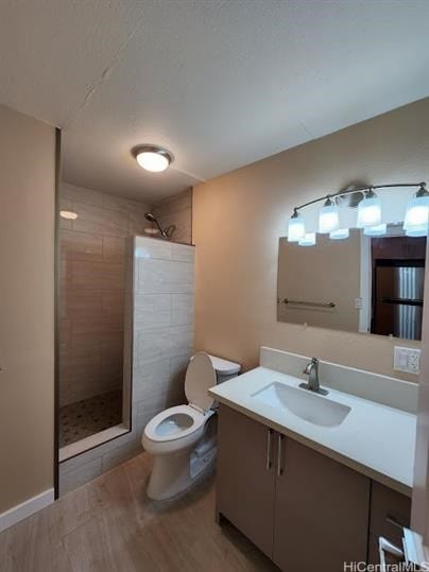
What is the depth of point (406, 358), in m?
1.206
